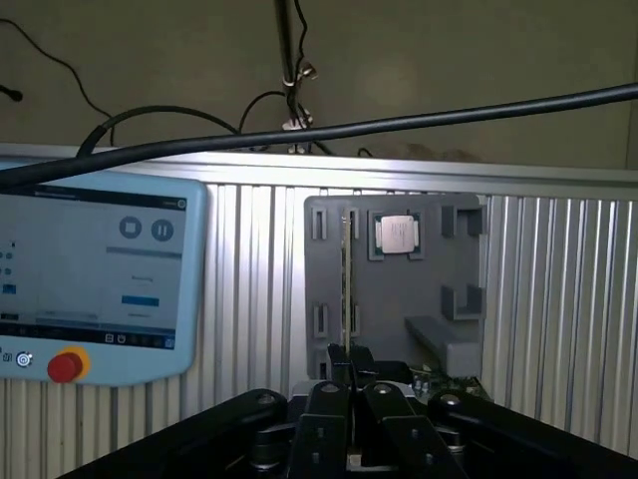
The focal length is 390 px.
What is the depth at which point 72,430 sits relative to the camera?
1.490ft

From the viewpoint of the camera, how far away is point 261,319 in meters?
0.464

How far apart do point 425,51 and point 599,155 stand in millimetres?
709

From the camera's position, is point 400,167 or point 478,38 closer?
point 400,167

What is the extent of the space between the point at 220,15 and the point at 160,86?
1.007 ft

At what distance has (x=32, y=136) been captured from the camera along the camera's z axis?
1.248 metres

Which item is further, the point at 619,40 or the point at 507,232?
the point at 619,40

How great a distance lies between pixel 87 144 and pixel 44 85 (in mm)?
1106

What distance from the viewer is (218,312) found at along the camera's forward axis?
463 mm

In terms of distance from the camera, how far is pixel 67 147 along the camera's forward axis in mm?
443

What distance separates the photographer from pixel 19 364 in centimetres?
40.8

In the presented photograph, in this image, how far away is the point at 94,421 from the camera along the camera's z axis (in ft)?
1.494

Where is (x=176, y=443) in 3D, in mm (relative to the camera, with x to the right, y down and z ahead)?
(-30, 42, 82)

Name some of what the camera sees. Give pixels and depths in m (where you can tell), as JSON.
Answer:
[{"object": "silver processor chip", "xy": [397, 235], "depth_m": 0.445}, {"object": "teach pendant", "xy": [94, 279], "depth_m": 0.417}, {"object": "black cable", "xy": [399, 125]}, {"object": "grey holder tray", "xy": [399, 290], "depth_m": 0.462}, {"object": "ram", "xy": [346, 273]}]

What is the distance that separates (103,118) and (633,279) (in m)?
1.416

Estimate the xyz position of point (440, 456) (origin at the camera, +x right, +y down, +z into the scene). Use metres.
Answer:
(0.023, 0.041, 0.074)

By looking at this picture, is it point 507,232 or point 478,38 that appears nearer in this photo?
point 507,232

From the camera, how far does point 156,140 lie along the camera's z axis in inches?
50.31
